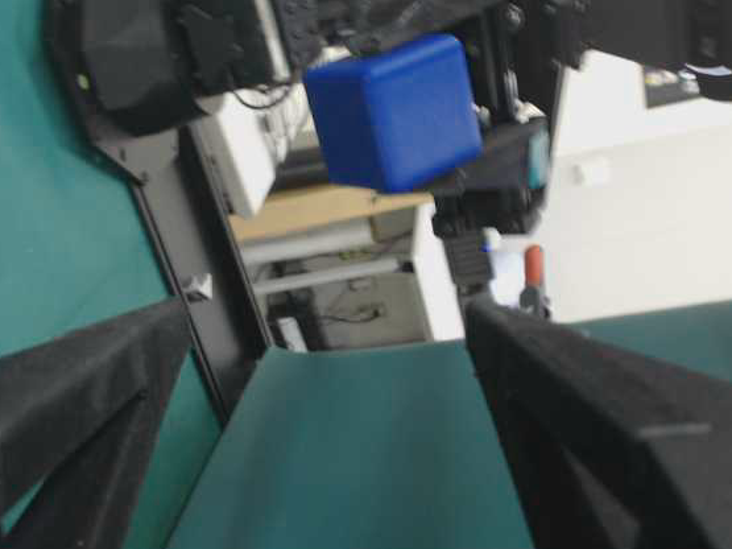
**Question:** What's the camera's distance to the block ahead at <392, 111>?
**Answer:** About 0.251 meters.

**Question:** Which one's nearer, point <598, 421> or point <152, 475>?
**Answer:** Point <598, 421>.

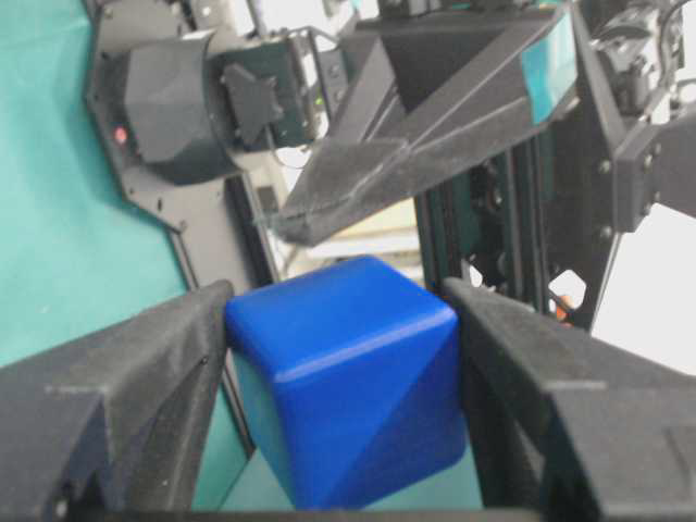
**Question:** What's the camera's distance to the block at <348, 381>?
**Answer:** About 0.118 meters.

**Question:** Which one's nearer, point <182, 226> or point <364, 332>?
**Answer:** Point <364, 332>.

